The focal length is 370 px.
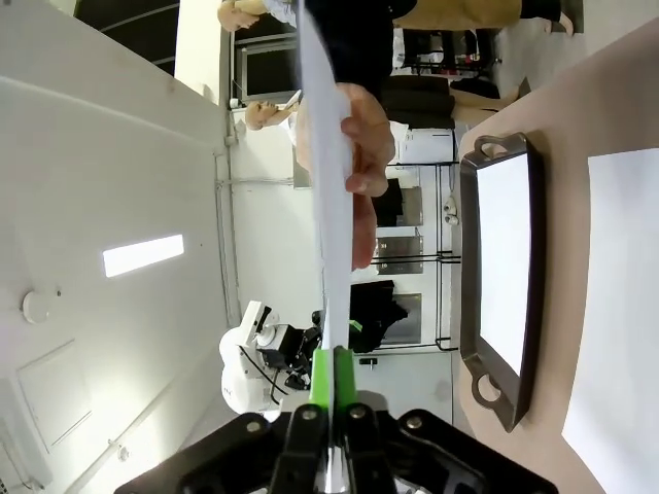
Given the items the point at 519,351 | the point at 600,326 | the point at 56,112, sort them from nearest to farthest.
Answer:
the point at 600,326 → the point at 519,351 → the point at 56,112

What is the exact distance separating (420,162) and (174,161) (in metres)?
2.847

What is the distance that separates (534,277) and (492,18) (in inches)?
64.24

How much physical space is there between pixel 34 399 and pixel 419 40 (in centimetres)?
357.2

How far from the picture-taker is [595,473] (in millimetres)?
240

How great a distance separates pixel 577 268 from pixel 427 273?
183.79 inches

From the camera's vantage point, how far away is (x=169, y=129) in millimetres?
3043

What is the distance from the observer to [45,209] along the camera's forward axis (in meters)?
1.590

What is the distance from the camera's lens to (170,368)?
3.020m

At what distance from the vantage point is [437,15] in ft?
4.681

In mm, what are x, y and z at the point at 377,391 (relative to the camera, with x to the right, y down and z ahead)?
(650, 1856, 4962)

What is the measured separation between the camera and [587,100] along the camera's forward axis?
0.261 metres

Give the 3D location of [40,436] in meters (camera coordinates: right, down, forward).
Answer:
(-1.520, 0.932, 1.343)

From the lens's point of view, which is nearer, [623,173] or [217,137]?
[623,173]

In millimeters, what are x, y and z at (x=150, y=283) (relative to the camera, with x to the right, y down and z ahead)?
(-1475, 201, 2802)

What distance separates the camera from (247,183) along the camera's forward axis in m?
4.713

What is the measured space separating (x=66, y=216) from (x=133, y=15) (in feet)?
12.364

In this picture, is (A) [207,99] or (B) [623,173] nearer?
(B) [623,173]

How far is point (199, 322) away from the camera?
375.2cm

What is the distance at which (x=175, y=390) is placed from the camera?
3054 mm

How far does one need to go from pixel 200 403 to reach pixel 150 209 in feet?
6.882

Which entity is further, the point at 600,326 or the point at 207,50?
the point at 207,50

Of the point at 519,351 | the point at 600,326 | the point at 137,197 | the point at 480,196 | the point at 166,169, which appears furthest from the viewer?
the point at 166,169
